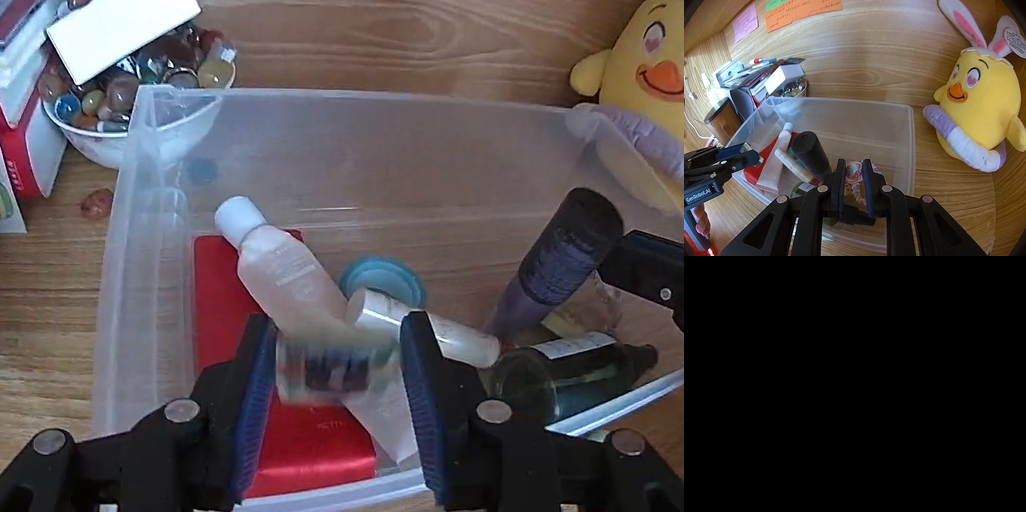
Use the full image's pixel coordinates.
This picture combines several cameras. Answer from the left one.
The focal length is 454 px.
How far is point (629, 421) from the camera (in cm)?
18.1
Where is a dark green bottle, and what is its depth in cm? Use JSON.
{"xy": [584, 370], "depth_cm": 15.0}
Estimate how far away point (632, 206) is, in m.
0.220
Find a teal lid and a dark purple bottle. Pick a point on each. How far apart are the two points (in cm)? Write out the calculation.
Teal lid: pixel (385, 278), depth ~ 19.4 cm
Dark purple bottle: pixel (562, 260), depth ~ 14.7 cm
Difference across the image ~ 6.1 cm
Depth difference = 19.4 - 14.7 = 4.7 cm
Straight-line distance = sqrt(difference across the image**2 + depth difference**2) = sqrt(6.1**2 + 4.7**2) = 7.7 cm
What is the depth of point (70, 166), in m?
0.239
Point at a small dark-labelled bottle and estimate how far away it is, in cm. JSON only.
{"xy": [334, 370], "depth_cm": 11.3}
